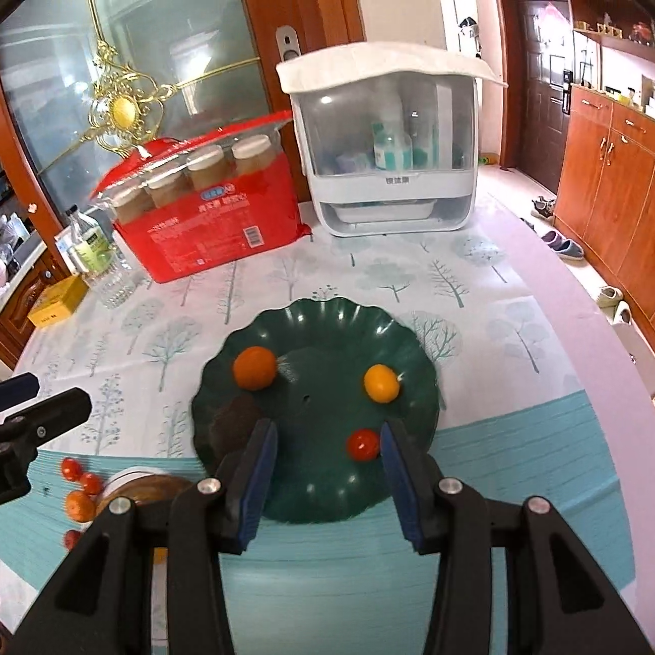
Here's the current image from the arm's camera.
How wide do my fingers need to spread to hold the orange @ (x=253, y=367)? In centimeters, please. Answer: I'd say 4.7 centimeters.
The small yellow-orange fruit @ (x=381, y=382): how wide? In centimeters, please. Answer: About 3.2 centimeters.
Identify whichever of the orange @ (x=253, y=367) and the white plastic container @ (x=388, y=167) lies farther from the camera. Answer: The white plastic container is further away.
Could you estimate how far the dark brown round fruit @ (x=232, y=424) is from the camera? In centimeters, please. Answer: 23.9 centimeters, roughly.
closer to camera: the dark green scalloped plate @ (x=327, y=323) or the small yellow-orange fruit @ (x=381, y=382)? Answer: Should be the small yellow-orange fruit.
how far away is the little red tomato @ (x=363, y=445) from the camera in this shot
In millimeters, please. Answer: I'd say 243 millimeters.
